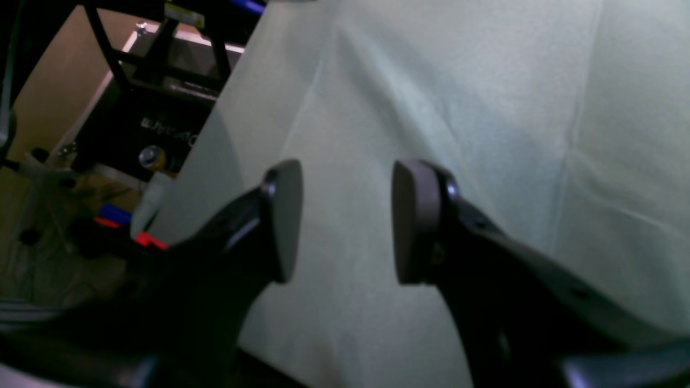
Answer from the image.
Q1. Work out how far the tabletop seen at <485, 80> is from the camera's viewpoint. Give it in m. Number only.
A1. 0.267

Q2. please estimate depth for the point at <408, 303>
Give it in m. Number only.
A2. 0.231

Q3. What is the distance between the camera and the point at <618, 163>? Give it in m. Number only.
A3. 0.223

Q4. The tabletop seen at <485, 80> from the point at <618, 163>, distance? Give it in m. Number only.
A4. 0.124

